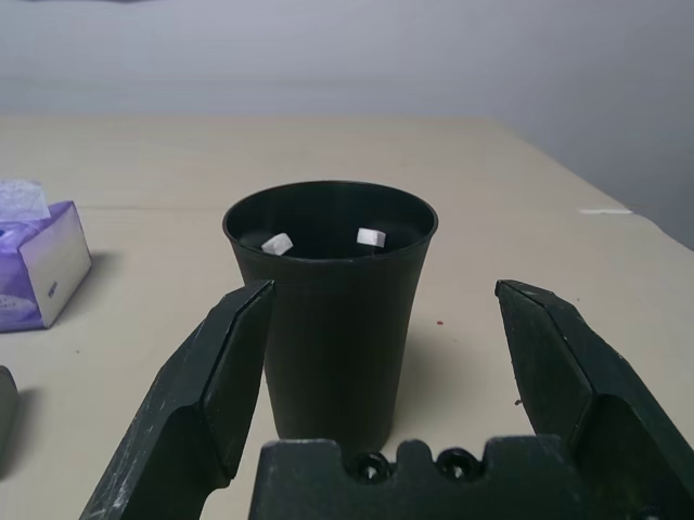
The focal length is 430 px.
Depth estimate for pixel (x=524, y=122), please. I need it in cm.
113.9 cm
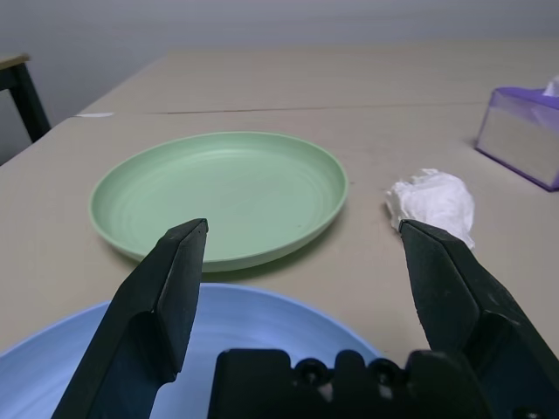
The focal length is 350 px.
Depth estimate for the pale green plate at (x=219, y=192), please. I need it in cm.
29.9 cm
